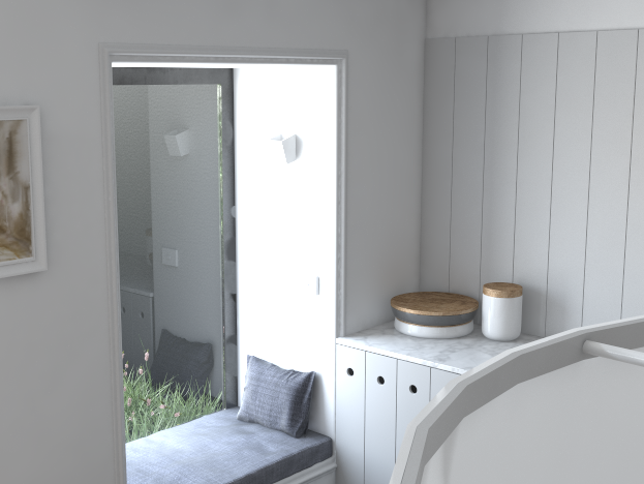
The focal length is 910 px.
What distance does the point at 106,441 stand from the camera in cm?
287

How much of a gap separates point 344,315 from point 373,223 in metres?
0.40

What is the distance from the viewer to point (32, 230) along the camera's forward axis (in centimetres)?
256

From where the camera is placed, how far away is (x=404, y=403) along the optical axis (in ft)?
11.4

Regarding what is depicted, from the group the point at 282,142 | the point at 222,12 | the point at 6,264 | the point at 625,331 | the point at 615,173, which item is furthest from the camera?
the point at 282,142

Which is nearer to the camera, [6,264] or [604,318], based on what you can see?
[6,264]

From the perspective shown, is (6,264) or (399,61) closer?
(6,264)

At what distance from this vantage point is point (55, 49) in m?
2.57

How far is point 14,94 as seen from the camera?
249 centimetres

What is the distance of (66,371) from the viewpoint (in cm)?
272

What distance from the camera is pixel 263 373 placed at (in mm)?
3876

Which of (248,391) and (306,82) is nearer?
(306,82)

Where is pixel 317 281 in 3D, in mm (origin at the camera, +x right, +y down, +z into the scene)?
(-18, 161, 3705)

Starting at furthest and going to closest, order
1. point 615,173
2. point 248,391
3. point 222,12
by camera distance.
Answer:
1. point 248,391
2. point 615,173
3. point 222,12

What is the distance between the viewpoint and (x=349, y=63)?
3543 millimetres

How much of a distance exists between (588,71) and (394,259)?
109cm

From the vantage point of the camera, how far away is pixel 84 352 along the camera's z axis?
2.77 metres

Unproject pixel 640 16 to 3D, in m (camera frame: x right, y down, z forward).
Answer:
(1.13, -0.80, 3.29)

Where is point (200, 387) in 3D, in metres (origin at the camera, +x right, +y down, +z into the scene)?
(-0.53, 0.63, 3.96)

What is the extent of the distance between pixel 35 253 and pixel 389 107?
1714 millimetres

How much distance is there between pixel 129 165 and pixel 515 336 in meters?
1.66

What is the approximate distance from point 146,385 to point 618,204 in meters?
1.98

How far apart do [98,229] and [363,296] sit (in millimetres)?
1356
